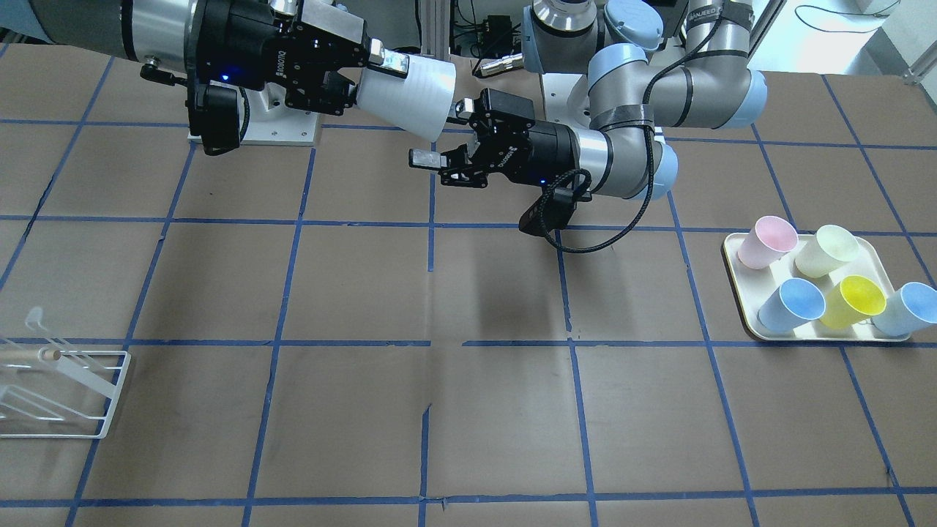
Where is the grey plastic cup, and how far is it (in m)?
(420, 105), 0.492 m
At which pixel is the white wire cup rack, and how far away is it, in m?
(105, 371), 0.797 m
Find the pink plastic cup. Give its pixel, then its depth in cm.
(771, 238), 93.8 cm
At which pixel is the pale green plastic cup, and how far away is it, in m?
(831, 247), 0.924 m
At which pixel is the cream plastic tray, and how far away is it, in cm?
(840, 304), 84.9 cm
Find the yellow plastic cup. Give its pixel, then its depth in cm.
(854, 299), 88.2 cm
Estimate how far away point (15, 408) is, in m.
0.754
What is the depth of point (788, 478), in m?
0.771
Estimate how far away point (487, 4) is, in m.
2.373
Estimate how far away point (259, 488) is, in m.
0.732
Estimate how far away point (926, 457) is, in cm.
79.7
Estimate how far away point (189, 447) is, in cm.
75.3
